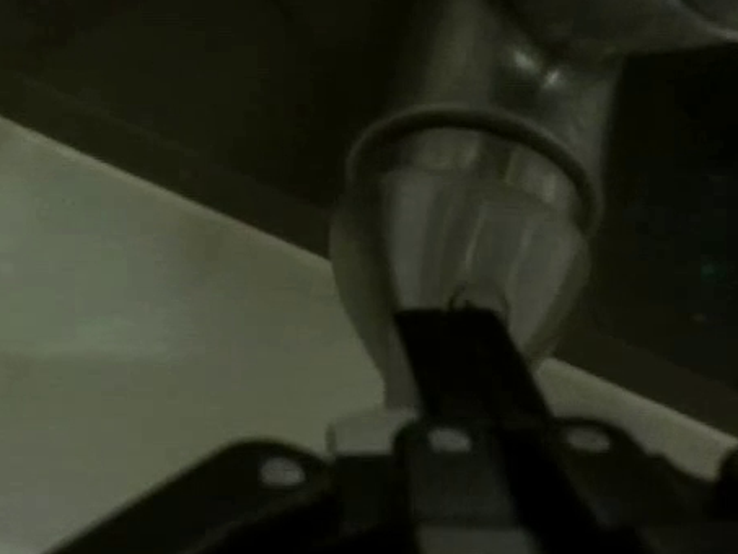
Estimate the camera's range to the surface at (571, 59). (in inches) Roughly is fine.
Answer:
9 in
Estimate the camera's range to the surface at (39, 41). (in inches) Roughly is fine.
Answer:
13 in
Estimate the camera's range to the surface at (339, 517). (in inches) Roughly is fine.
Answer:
5 in
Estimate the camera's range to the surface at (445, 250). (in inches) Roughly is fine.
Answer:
8 in
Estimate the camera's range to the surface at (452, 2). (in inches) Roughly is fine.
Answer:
9 in
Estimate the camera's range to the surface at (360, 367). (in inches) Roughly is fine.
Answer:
13 in
